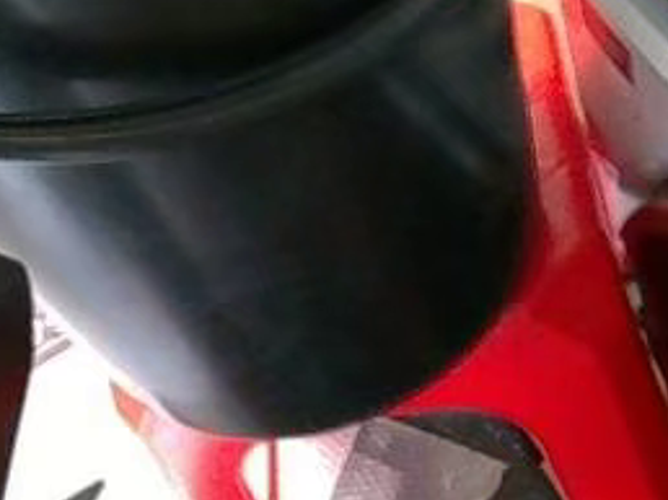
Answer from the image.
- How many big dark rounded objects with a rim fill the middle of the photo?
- Just one
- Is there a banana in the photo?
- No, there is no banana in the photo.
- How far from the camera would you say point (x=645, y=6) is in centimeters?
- around 42.7 cm
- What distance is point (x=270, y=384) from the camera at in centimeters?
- around 41.2 cm
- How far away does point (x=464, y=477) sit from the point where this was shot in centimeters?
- around 93.9 cm
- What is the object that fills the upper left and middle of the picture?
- It is a smooth, dark, rounded object with a rim, shaped like a cylinder or a tub.
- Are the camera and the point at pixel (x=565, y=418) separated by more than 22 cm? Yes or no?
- yes
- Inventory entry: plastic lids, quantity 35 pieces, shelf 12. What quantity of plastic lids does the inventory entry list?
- 35 pieces
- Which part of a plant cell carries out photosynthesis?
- The chloroplast
